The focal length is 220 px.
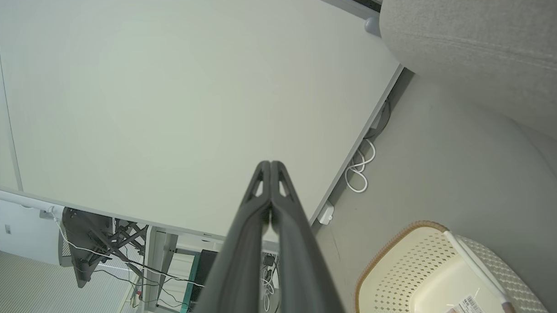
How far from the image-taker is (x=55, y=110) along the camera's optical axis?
0.654 metres

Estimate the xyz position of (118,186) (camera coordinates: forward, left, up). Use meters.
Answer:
(0.816, 0.608, -0.113)

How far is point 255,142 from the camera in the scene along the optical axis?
2.563ft

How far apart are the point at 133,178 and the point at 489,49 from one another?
3.175ft

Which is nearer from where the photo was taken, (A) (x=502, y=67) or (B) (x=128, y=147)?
(A) (x=502, y=67)

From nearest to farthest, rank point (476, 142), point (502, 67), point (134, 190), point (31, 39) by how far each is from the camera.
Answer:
point (502, 67)
point (476, 142)
point (31, 39)
point (134, 190)

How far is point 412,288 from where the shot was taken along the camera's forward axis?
1.675 ft

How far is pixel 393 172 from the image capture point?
712 millimetres

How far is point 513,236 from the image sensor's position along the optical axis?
388mm

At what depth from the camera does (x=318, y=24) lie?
621mm

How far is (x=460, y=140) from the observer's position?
53.4 cm

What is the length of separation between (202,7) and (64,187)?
0.831 m

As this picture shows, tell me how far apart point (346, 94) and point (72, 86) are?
84.6cm

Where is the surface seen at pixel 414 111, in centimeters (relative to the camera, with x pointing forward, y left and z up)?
(69.5, -42.4, 14.2)

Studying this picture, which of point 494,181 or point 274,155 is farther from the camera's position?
point 274,155

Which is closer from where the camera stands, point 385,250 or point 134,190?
point 385,250

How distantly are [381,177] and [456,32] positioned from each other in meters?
0.595

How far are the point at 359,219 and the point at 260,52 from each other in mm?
655

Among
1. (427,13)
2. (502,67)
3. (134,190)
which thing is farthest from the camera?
(134,190)

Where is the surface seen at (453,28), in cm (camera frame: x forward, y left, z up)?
(22.1, -17.8, 13.1)

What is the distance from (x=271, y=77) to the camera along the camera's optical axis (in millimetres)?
678

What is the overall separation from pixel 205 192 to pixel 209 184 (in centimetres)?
4.3

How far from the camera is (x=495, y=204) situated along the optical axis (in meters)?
0.430
